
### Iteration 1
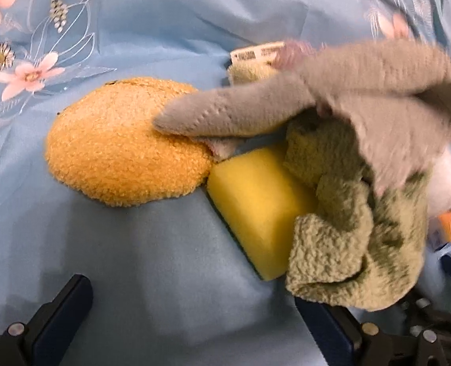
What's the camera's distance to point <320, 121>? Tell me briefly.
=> The distance between the lens and point <320, 121> is 3.8 inches.
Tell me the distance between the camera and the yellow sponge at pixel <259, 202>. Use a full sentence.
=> The z-distance from the camera to the yellow sponge at pixel <259, 202> is 4.5 inches.
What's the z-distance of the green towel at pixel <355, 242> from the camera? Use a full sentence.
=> The camera sees the green towel at pixel <355, 242> at a depth of 3.3 inches.

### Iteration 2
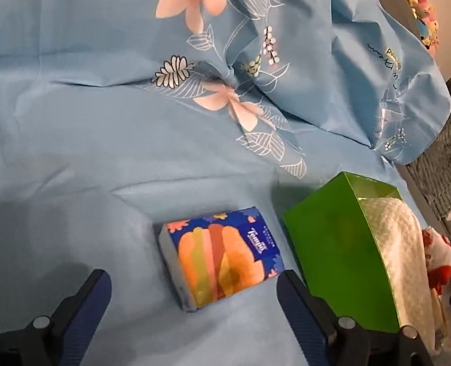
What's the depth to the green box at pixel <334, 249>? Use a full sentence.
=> The estimated depth of the green box at pixel <334, 249> from the camera is 6.8 inches.
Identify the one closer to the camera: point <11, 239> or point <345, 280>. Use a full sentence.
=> Of point <11, 239> and point <345, 280>, the lower depth value goes to point <11, 239>.
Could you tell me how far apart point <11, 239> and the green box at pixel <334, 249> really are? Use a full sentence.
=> The 3D distance between point <11, 239> and the green box at pixel <334, 249> comes to 9.0 inches.
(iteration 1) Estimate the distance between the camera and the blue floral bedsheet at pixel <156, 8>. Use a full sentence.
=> The blue floral bedsheet at pixel <156, 8> lies at roughly 9.6 inches from the camera.
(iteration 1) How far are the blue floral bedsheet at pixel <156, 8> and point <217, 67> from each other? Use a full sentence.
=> The direct distance between the blue floral bedsheet at pixel <156, 8> and point <217, 67> works out to 4.5 inches.
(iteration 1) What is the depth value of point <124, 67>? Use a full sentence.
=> Relative to the camera, point <124, 67> sits at a depth of 9.9 inches.
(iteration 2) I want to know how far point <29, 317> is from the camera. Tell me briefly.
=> The distance between the lens and point <29, 317> is 3.4 inches.
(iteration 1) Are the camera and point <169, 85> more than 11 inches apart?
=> nope
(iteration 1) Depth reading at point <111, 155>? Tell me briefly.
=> Along the camera's viewing axis, point <111, 155> is 4.7 inches out.
